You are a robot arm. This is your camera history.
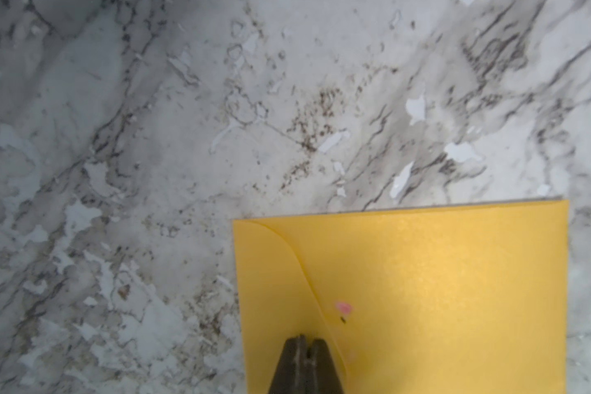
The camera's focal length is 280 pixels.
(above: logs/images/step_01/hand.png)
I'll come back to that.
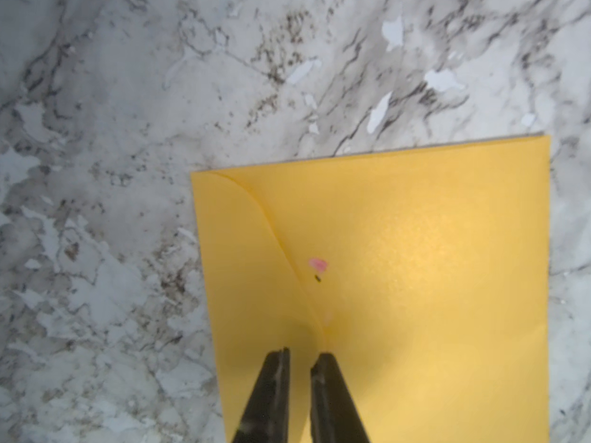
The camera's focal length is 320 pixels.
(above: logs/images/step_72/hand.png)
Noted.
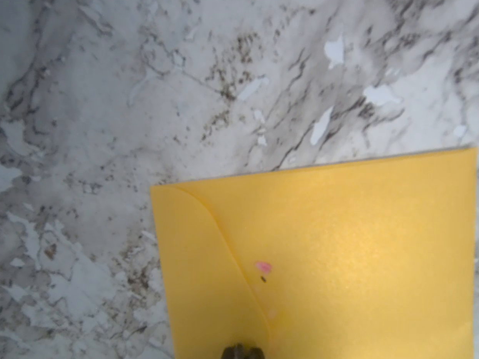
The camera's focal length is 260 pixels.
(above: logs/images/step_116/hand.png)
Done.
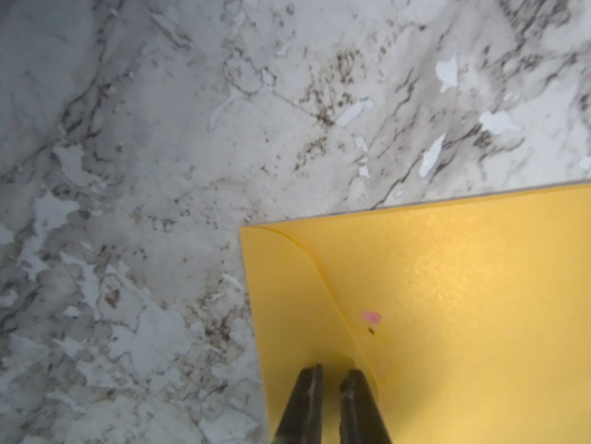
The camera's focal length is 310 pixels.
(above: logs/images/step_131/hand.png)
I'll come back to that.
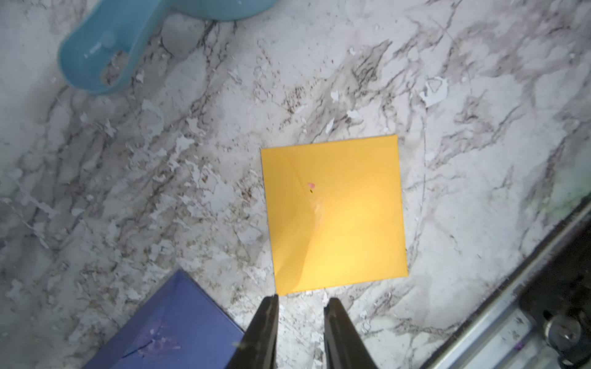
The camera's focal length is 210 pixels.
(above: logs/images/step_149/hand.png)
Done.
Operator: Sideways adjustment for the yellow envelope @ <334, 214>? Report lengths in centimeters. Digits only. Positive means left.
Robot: -2.9
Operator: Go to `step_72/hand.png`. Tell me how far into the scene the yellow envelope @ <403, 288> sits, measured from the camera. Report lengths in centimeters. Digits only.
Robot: 9.8
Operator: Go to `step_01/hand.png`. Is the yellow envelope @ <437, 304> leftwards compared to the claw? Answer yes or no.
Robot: no
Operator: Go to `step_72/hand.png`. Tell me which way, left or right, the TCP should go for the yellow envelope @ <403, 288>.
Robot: right
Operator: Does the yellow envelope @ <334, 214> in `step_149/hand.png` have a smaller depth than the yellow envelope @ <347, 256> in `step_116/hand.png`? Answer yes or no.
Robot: no
